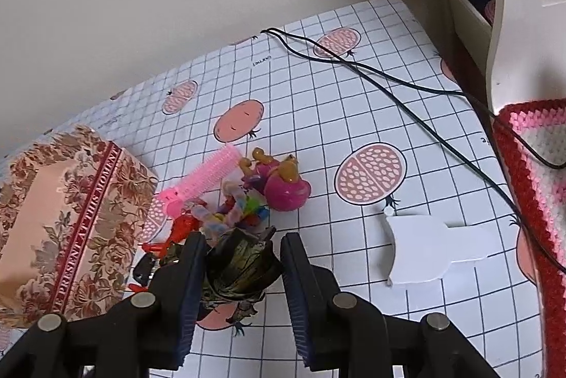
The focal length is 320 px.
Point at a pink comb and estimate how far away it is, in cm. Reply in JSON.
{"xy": [201, 181], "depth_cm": 33.8}
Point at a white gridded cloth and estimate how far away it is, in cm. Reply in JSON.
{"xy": [337, 114], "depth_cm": 32.9}
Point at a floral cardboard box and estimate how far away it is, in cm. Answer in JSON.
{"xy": [65, 222], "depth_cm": 27.3}
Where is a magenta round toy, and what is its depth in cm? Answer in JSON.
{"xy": [286, 189], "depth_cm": 26.4}
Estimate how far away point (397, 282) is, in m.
0.185
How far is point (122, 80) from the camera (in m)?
0.643
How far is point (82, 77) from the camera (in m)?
0.644
